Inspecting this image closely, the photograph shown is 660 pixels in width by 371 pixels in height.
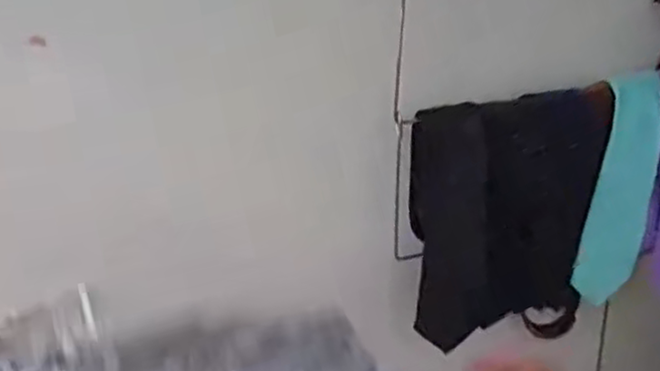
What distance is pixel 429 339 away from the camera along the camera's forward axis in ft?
2.593

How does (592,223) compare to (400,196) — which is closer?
(400,196)

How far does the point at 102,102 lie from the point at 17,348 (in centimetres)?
22.8

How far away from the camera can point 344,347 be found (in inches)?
19.38

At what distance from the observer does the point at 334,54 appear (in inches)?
24.50

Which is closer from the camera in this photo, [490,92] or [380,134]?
[380,134]

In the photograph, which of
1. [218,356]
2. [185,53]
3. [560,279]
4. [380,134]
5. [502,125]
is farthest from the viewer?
[560,279]

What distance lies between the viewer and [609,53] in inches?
30.14

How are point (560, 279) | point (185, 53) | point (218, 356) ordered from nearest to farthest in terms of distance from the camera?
point (218, 356) → point (185, 53) → point (560, 279)

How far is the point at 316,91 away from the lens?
0.630 meters

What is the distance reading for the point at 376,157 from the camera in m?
0.680

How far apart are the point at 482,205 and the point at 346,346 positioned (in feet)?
1.087

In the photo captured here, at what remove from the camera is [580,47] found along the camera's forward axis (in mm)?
762

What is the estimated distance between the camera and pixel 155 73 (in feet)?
1.909

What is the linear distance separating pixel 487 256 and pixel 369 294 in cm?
15.1

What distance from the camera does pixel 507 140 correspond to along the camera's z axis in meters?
0.748

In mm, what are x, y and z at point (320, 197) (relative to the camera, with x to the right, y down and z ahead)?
(-9, 11, 665)

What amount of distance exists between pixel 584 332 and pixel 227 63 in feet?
2.057

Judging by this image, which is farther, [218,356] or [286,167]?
[286,167]

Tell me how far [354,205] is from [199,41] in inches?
8.52

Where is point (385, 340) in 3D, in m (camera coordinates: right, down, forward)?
(0.059, 0.165, 0.761)

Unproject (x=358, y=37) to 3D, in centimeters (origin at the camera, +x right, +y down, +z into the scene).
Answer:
(2.5, -12.9, 62.1)

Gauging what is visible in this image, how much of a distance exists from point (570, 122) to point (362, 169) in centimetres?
23.4
